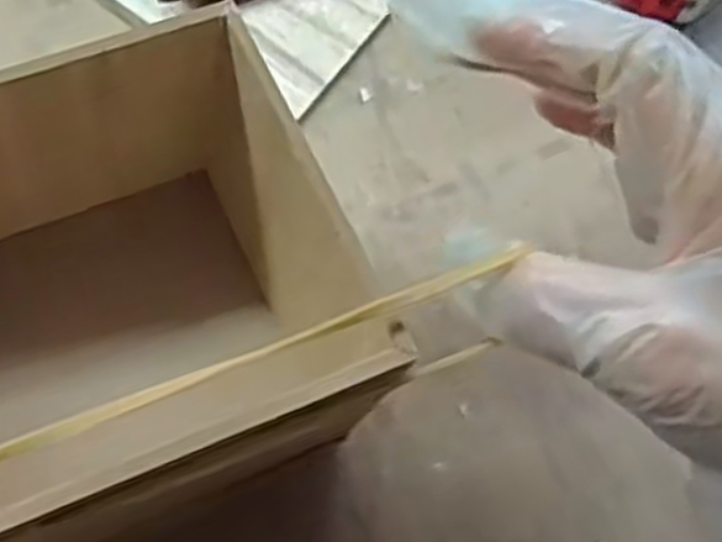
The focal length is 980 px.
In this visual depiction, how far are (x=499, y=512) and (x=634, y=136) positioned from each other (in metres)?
0.15

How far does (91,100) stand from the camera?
0.892 ft

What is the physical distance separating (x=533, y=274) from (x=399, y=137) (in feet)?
0.51

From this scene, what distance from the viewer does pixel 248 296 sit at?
343 millimetres

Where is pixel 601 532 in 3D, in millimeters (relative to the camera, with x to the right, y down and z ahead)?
(77, 85, 349)

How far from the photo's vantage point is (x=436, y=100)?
0.40 m

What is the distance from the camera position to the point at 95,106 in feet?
0.91

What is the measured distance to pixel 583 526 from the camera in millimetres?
349

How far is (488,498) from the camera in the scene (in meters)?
0.34

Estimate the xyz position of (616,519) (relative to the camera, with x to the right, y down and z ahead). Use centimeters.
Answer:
(8.2, 8.1, 35.1)

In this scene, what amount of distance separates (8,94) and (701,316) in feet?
0.59

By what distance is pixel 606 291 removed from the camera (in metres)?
0.24

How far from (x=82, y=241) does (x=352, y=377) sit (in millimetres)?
154

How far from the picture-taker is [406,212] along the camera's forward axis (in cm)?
37.4

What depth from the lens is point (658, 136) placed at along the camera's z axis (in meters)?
0.24

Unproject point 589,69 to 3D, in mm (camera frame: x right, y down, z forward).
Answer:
(54, -49, 242)

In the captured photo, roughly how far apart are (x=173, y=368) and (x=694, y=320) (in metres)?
0.16
